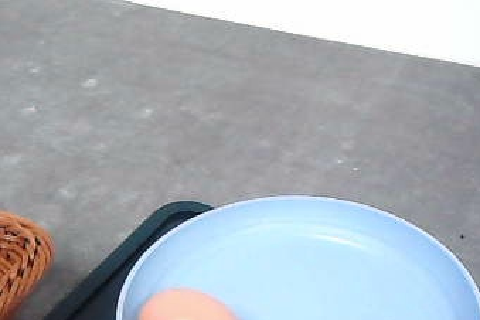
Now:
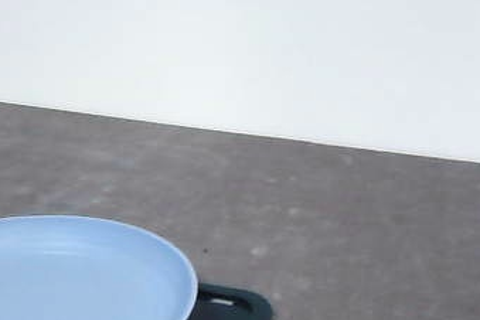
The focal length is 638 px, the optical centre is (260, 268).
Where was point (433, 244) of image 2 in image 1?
out of view
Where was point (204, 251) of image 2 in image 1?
[461, 237]
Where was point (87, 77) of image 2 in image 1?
out of view
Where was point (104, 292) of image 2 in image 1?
[372, 294]
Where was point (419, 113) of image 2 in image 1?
out of view
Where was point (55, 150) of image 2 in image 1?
[287, 89]
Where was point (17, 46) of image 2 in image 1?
out of view
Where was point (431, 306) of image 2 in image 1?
out of view
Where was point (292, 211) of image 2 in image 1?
out of view
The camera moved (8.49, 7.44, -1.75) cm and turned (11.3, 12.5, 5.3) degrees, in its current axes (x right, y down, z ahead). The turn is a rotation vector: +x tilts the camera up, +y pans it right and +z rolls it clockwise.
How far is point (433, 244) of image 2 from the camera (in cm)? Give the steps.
Same point in image 1: out of view, so can't triangulate
Depth by eye: about 52.3 cm
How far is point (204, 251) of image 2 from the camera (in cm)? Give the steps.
Same point in image 1: (461, 237)
Lens distortion: small
Without the rotation = (461, 237) rotated by (-11.3, -12.5, -5.3) degrees = (319, 351)
Disparity in x = 319 - 204 = 115 px
Pixels from centre = 319 - 260 = 59 px
Depth = (focal length * move right - pixels from centre * move ahead) / disparity = (638 * 8.49 - 59 * (-1.75)) / 115 = (5416.62 - (-103.25)) / 115 = 5519.87 / 115 = 48.0 cm
